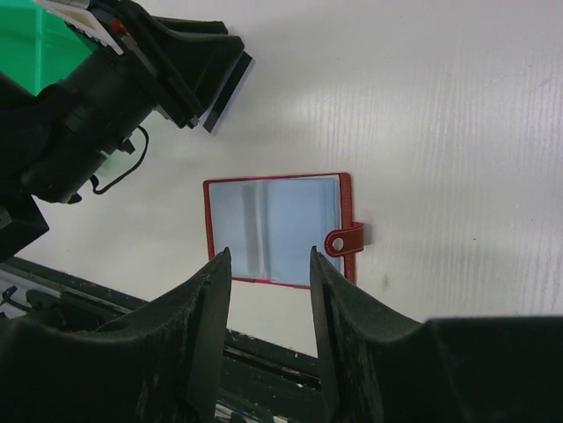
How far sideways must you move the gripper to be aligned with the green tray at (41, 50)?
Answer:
23.8 cm left.
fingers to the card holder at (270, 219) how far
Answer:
17.5 cm.
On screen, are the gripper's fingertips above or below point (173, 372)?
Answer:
Above.
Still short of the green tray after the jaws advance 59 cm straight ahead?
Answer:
No.
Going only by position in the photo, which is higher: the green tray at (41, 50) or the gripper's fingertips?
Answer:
The green tray at (41, 50).
